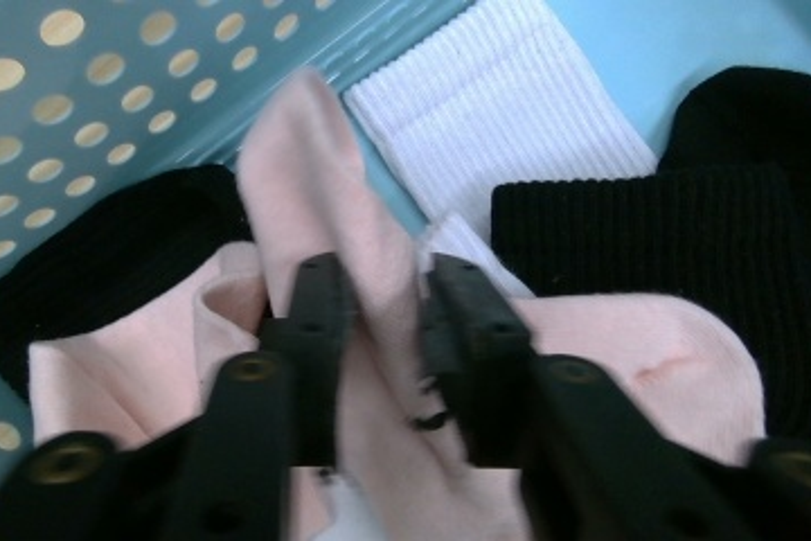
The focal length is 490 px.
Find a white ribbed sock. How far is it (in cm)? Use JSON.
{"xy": [485, 111], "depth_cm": 15.3}
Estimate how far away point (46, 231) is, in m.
0.15
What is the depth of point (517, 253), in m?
0.13
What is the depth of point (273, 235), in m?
0.11
